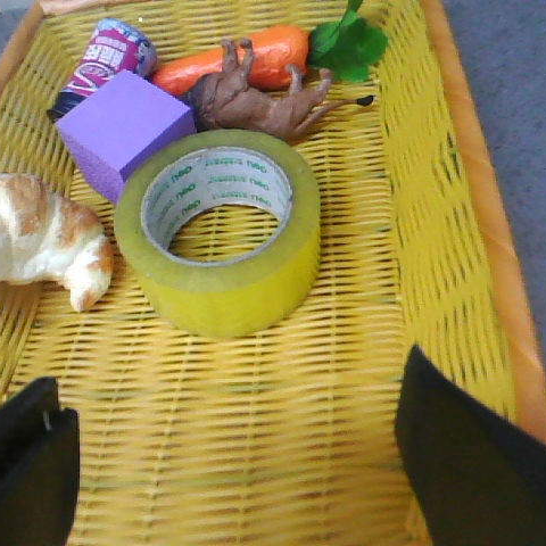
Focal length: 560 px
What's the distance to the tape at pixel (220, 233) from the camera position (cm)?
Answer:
Roughly 35.2cm.
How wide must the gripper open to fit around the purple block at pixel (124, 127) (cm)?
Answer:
Roughly 7.1cm.
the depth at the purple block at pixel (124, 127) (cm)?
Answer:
Roughly 32.5cm.
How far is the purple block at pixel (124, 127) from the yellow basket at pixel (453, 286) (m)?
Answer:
Roughly 0.197m.
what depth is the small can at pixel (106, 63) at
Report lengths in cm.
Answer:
Roughly 36.7cm.
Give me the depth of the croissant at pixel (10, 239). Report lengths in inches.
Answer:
Roughly 11.9in.
